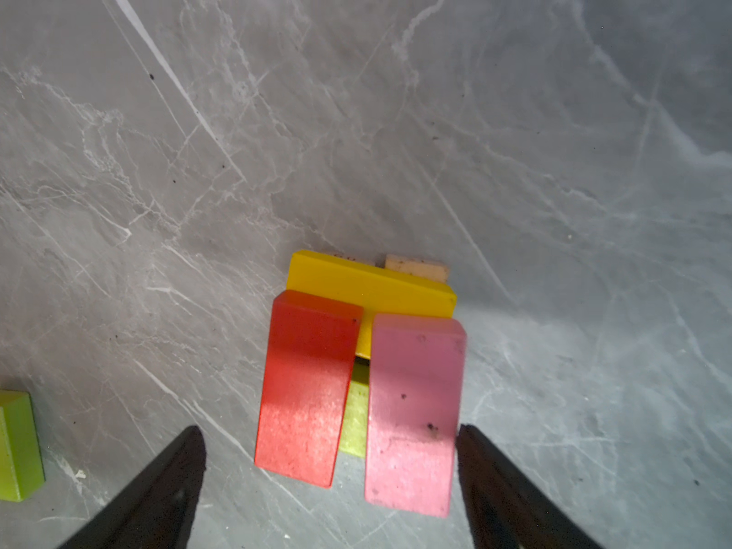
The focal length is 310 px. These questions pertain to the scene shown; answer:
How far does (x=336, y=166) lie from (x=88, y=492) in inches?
9.55

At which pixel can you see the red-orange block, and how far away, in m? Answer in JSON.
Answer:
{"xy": [307, 384], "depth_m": 0.104}

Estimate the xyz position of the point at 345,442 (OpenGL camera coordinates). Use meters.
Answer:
(-0.009, -0.062, -0.123)

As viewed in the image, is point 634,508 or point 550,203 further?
point 634,508

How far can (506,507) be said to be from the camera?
74 mm

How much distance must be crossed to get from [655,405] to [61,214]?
29.2 cm

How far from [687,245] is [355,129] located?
0.13 metres

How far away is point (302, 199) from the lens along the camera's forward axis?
0.14 metres

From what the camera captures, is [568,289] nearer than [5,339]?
Yes

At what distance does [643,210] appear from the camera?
129 mm

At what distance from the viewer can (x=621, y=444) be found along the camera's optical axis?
0.481ft

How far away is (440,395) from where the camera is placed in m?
0.10

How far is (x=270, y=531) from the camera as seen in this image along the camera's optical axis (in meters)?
0.17

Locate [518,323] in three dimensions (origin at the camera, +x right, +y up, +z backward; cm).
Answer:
(6.3, -1.9, -14.0)

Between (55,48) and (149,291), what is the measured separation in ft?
0.40

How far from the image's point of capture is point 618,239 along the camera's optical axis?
0.13m

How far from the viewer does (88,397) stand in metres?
0.17

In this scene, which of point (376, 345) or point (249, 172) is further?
point (249, 172)
